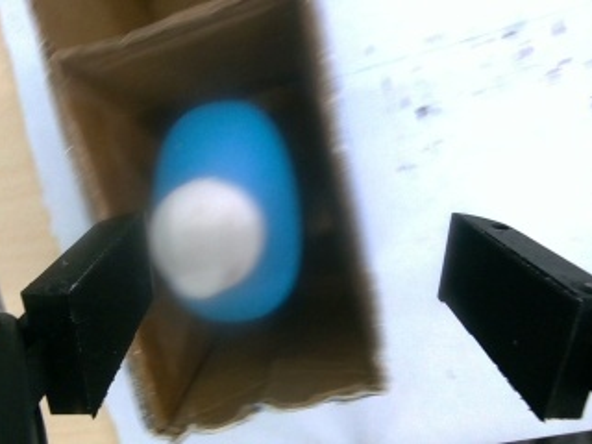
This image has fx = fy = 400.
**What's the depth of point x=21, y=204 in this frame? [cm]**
31.4 cm

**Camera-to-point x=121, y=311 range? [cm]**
8.3 cm

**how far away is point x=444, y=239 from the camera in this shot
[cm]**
30.4 cm

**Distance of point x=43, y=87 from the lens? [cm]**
30.0 cm

